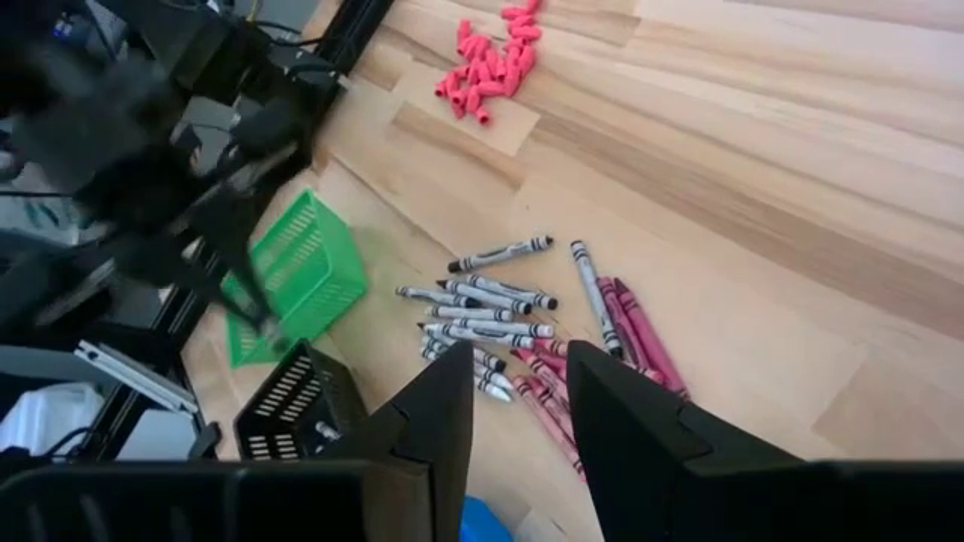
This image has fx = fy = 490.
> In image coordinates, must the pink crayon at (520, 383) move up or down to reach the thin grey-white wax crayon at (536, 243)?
Up.
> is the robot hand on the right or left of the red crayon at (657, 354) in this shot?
Left.
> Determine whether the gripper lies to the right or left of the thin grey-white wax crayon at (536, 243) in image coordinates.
Left.
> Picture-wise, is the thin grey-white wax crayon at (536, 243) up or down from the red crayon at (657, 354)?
Up.
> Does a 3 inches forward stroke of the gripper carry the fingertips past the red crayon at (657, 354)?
No.
